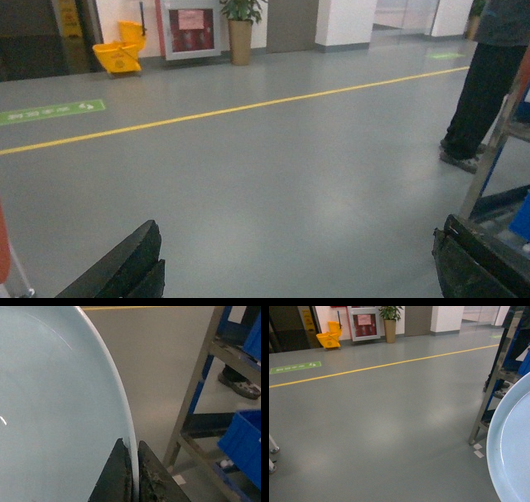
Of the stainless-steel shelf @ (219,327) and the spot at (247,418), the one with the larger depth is the spot at (247,418).
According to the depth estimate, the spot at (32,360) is 124mm from the camera.
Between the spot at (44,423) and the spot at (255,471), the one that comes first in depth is the spot at (44,423).
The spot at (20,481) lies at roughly 117mm from the camera.
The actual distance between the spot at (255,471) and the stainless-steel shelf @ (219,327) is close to 523mm.
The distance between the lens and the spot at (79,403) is 116mm.
